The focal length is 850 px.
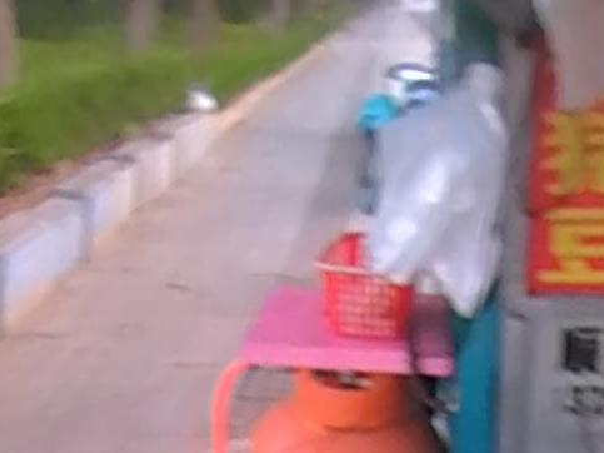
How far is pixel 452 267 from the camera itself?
43.82 inches

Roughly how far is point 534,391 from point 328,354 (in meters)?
0.308

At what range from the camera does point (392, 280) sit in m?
1.163

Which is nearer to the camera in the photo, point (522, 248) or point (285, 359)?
point (522, 248)

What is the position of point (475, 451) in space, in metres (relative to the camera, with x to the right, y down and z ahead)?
(0.238, 0.307, 1.174)

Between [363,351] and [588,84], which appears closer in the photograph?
[588,84]

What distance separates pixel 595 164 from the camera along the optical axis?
1006mm

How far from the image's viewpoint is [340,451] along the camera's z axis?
1256 millimetres

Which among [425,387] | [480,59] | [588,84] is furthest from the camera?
[425,387]

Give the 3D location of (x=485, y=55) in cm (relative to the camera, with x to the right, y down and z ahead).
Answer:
(22.4, -20.8, 104.4)

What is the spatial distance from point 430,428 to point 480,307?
237 millimetres

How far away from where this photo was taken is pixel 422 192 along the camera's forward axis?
1.095 metres

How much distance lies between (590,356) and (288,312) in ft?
1.504

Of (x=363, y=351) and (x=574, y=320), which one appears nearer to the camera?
(x=574, y=320)

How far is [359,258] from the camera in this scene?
131.3cm

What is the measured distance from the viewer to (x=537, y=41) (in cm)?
93.8

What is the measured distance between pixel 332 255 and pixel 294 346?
0.151 m

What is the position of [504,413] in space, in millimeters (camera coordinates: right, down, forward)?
(262, 242, 1110)

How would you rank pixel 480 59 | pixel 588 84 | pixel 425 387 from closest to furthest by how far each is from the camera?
pixel 588 84 → pixel 480 59 → pixel 425 387

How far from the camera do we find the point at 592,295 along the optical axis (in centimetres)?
104.4

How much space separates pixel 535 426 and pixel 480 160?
0.347m

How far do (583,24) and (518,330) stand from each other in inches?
14.75

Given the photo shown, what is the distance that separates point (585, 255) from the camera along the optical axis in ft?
3.391
